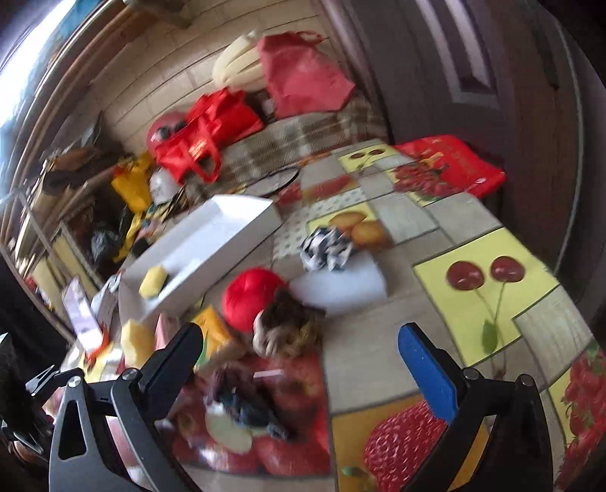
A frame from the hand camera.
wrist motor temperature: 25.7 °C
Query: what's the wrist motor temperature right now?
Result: 25.7 °C
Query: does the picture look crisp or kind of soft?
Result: kind of soft and smeary
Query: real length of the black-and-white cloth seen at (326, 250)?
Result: about 53 millimeters
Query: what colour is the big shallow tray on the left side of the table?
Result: white
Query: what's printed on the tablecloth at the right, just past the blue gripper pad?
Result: it's a pair of cherries on a yellow-green square.
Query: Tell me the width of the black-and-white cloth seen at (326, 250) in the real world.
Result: about 37 millimeters
